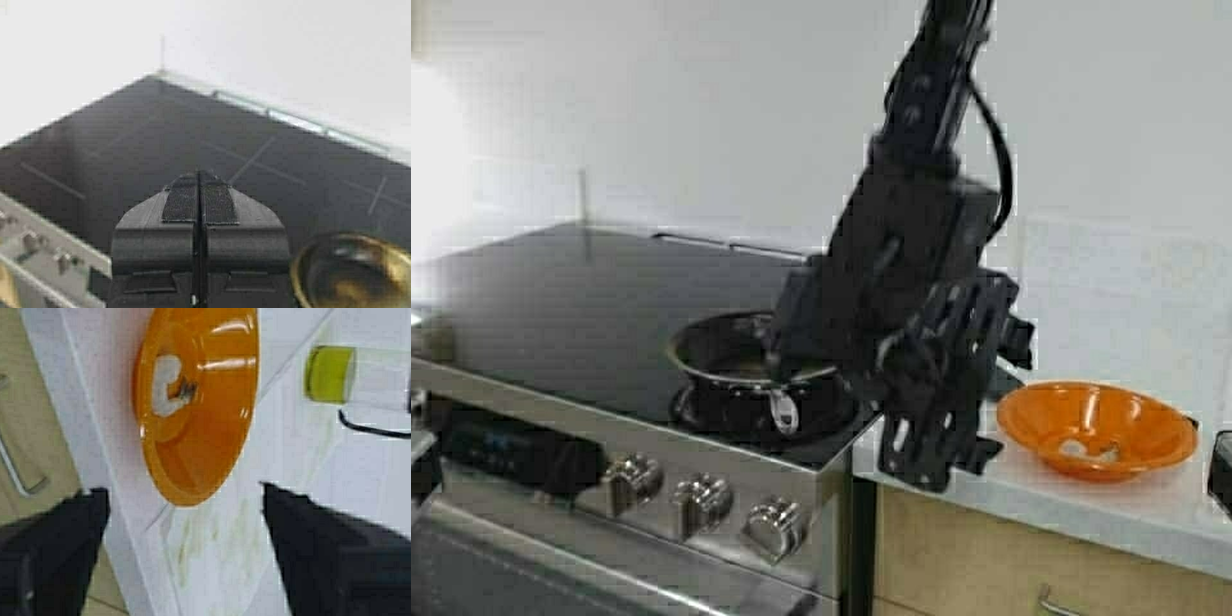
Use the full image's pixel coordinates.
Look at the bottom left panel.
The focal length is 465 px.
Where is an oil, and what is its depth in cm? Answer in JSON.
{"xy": [332, 375], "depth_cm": 64.1}
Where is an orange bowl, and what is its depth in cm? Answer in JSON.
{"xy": [199, 415], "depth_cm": 40.7}
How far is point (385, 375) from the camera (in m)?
0.607
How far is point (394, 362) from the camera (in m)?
0.607
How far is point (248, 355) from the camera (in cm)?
39.2
